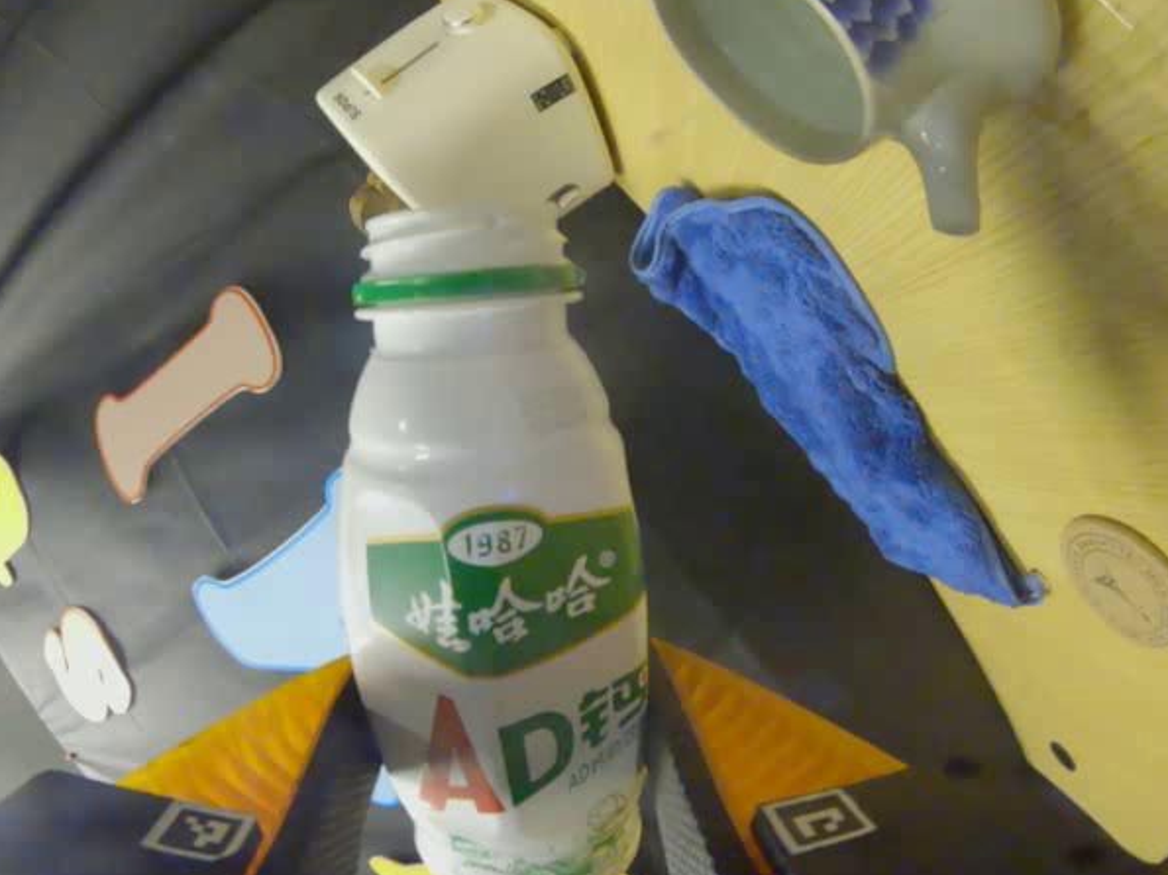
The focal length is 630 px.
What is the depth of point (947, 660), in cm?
48.0
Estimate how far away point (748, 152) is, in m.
0.287
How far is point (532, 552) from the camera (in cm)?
9.5
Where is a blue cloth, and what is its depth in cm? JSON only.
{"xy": [733, 259], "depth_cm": 38.0}
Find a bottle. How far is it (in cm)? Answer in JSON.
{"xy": [487, 540], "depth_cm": 9.4}
